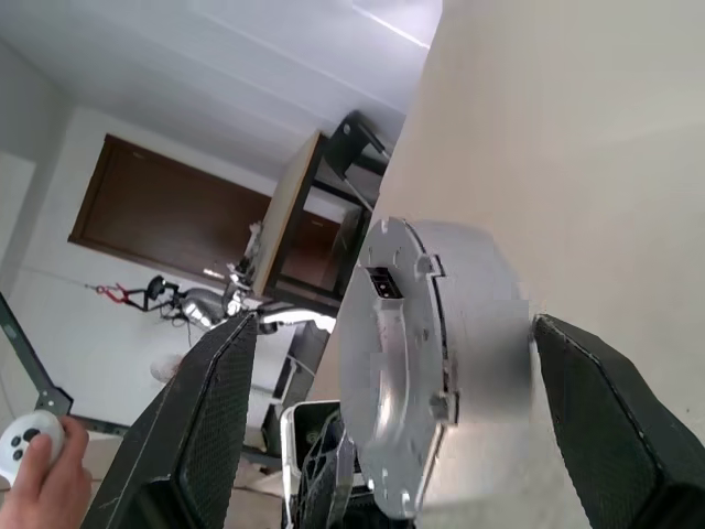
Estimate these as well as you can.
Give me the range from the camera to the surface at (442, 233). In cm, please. 10.9 cm, roughly.
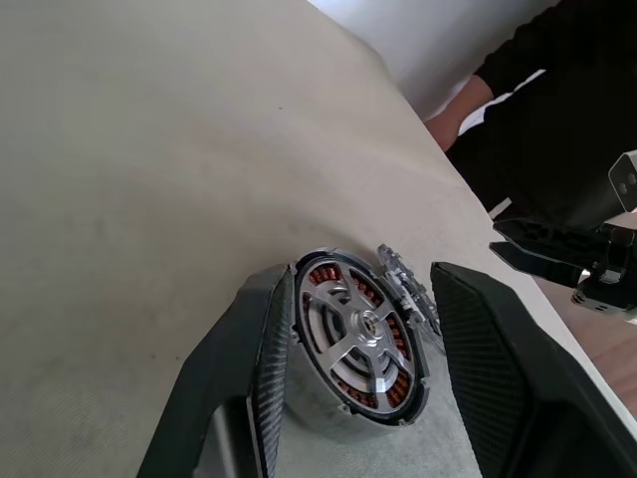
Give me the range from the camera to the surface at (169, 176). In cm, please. 19.8 cm, roughly.
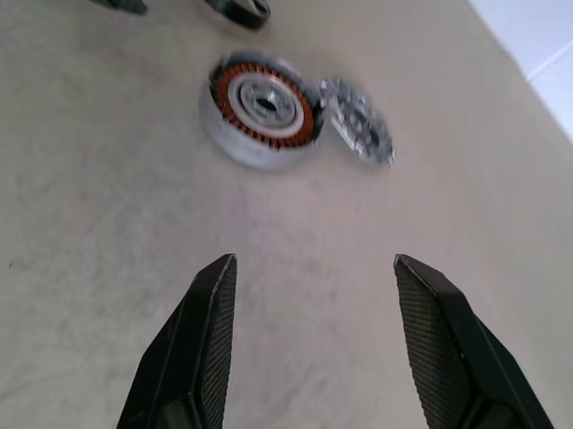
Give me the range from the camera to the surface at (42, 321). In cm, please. 16.5 cm, roughly.
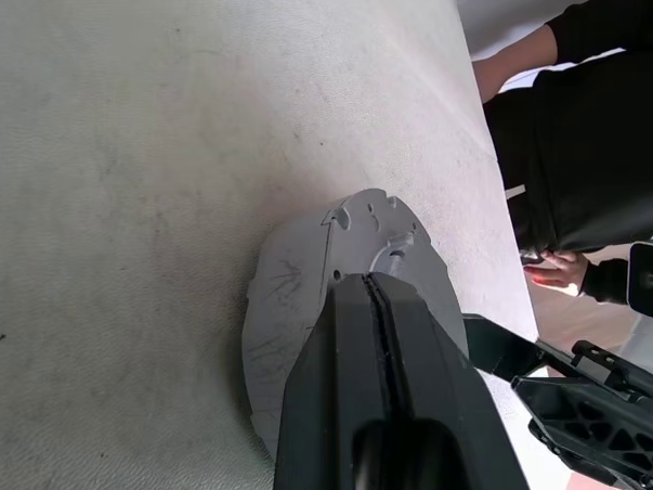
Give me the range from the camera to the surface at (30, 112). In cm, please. 8.3 cm, roughly.
